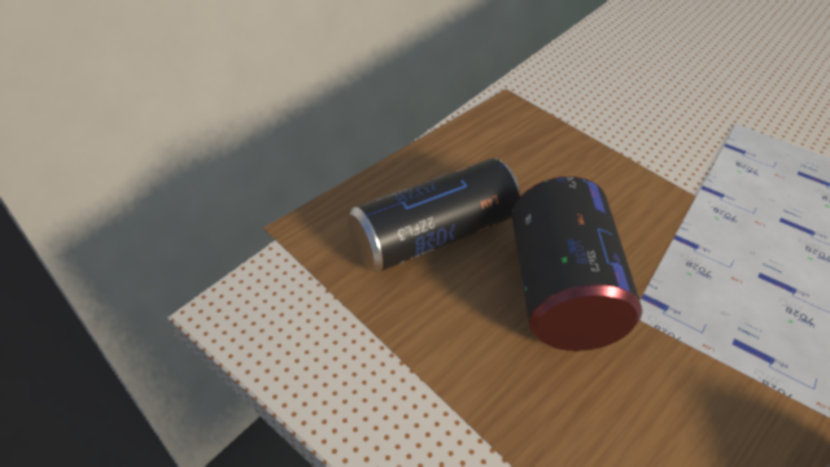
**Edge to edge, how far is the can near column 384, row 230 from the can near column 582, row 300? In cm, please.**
0.6 cm.

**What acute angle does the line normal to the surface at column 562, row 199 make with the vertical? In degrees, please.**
15°.

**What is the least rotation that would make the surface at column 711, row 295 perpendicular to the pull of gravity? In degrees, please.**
0°.

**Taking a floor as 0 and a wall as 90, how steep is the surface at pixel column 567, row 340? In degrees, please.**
90°.

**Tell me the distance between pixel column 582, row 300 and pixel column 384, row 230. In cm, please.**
14.7 cm.

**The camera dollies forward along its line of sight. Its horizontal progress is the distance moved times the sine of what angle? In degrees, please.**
43°.

